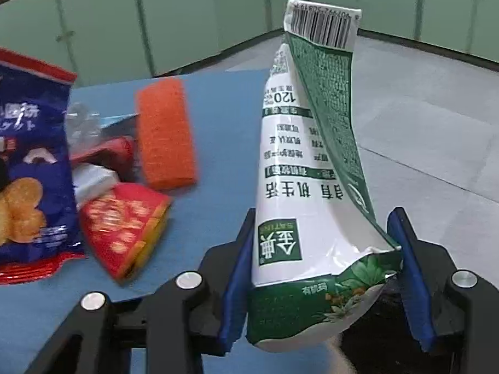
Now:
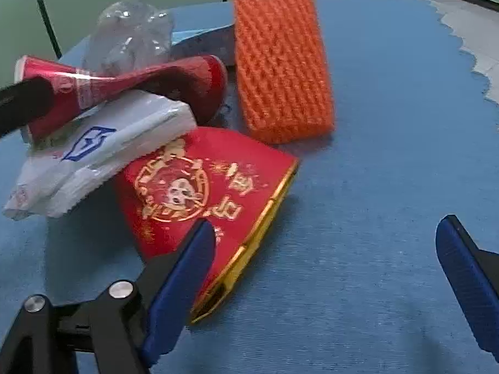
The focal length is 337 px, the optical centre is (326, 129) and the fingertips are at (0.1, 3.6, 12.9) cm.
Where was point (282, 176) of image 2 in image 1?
[162, 207]
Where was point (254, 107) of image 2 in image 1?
[150, 169]
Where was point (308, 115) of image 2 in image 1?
[181, 172]
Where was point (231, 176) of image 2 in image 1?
[137, 207]
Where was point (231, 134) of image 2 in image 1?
[136, 186]
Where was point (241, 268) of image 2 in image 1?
[144, 254]
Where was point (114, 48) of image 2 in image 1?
[69, 138]
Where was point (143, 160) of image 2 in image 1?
[91, 201]
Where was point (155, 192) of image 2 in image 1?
[99, 217]
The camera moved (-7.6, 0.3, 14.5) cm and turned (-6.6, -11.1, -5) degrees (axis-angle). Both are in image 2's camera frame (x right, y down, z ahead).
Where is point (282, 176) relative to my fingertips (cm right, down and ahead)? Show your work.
In image 1: (162, 207)
Lens distortion: too large to triangulate
Estimated depth ≈ 15.9 cm
Right of the camera = (x - centre x) × depth / focal length = (282 - 326) × 15.9 / 337 = -2.1 cm
Down from the camera = (y - centre y) × depth / focal length = (176 - 129) × 15.9 / 337 = 2.2 cm
Offset = (right, down, depth) - fingertips = (-2.1, 2.2, 15.9) - (0.1, 3.6, 12.9) = (-2.2, -1.4, 3.0) cm
Between the fingers? no
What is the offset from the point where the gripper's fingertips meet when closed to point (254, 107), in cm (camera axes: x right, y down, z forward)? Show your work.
In image 1: (150, 169)
Lens distortion: too large to triangulate
Estimated depth ≈ 20.2 cm
Right of the camera = (x - centre x) × depth / focal length = (254 - 326) × 20.2 / 337 = -4.3 cm
Down from the camera = (y - centre y) × depth / focal length = (107 - 129) × 20.2 / 337 = -1.3 cm
Offset = (right, down, depth) - fingertips = (-4.3, -1.3, 20.2) - (0.1, 3.6, 12.9) = (-4.4, -4.9, 7.3) cm
Between the fingers? no
